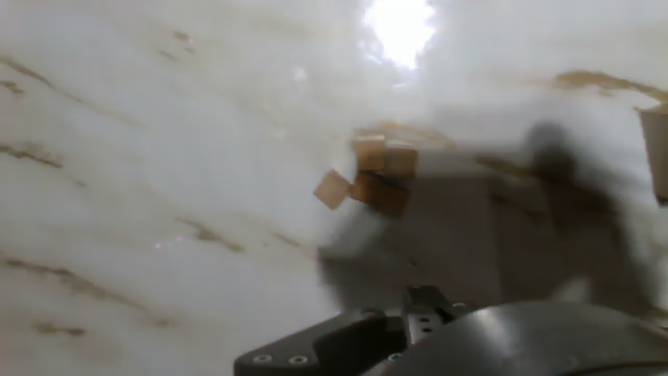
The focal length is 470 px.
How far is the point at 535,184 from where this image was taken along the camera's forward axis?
0.319 meters

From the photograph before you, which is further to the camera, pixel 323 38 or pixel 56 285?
pixel 56 285

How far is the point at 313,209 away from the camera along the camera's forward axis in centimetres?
32.9

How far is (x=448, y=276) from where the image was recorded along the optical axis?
0.334m

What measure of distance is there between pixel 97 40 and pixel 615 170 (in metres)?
0.354

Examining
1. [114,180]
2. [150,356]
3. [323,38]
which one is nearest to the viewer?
[323,38]

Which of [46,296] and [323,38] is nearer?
[323,38]

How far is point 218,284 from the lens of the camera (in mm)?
342

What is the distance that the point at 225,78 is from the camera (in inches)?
12.40

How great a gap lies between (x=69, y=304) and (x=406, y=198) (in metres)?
0.258

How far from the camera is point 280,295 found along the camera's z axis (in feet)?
1.120

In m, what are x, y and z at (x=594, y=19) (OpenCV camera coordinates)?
(0.159, -0.107, 0.298)

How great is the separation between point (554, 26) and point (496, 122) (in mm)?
68

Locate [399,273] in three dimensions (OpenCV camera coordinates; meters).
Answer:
(0.042, 0.059, 0.335)

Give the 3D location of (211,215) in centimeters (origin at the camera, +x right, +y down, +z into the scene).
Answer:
(-9.1, 1.8, 33.3)

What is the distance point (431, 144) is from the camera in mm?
317

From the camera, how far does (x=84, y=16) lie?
31.1cm

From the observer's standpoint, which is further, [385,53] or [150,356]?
[150,356]

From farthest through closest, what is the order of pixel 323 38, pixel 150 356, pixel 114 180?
pixel 150 356 > pixel 114 180 > pixel 323 38

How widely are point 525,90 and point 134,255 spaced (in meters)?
0.292

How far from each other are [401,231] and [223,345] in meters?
0.156

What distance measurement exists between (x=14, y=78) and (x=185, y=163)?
12.8 centimetres

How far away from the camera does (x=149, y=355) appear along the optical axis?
35.4cm
